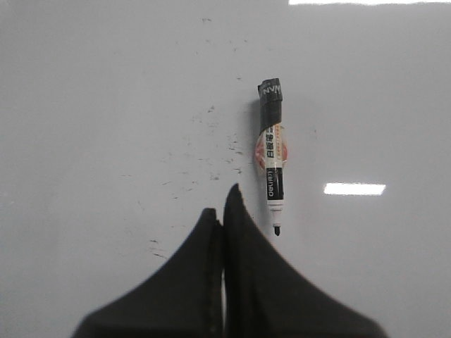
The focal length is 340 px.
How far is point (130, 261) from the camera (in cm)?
31.5
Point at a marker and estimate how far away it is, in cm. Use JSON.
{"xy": [271, 148], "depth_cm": 30.2}
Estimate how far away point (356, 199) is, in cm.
31.8
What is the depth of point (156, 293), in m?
0.068
